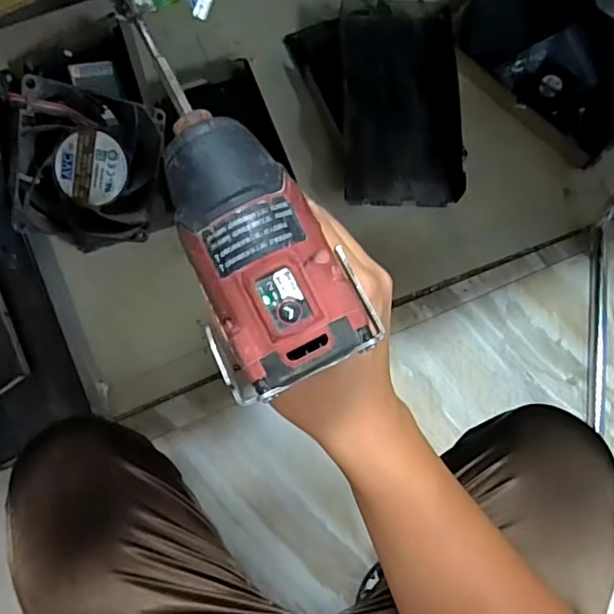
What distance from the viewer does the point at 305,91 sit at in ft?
3.608

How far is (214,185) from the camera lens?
21.5 cm

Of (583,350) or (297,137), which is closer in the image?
(583,350)

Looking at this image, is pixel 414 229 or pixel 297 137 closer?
pixel 414 229

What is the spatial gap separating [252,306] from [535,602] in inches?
9.34

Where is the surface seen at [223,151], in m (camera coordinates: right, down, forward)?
(-0.033, -0.060, 0.219)

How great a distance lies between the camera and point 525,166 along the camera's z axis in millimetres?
1021

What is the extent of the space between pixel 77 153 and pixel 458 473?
0.466m

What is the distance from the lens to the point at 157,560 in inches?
20.01

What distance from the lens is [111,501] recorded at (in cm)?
52.3

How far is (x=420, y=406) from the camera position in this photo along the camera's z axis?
96.4 cm

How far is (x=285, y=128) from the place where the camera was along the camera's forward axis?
1.108m

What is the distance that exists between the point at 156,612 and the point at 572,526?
0.396 meters

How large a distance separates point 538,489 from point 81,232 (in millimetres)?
467

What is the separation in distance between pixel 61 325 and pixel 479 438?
0.648 m

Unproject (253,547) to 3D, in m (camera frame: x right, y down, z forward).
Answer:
(-0.091, 0.409, 0.878)

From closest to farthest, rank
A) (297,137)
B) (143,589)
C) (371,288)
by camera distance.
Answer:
(371,288) < (143,589) < (297,137)

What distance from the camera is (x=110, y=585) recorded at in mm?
477

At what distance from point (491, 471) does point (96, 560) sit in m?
0.398

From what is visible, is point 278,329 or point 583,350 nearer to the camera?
point 278,329

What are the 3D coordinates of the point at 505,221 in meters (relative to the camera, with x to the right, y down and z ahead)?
(0.362, -0.150, 1.021)

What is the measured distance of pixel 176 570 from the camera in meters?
0.512

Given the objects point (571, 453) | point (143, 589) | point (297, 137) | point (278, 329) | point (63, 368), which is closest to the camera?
point (278, 329)
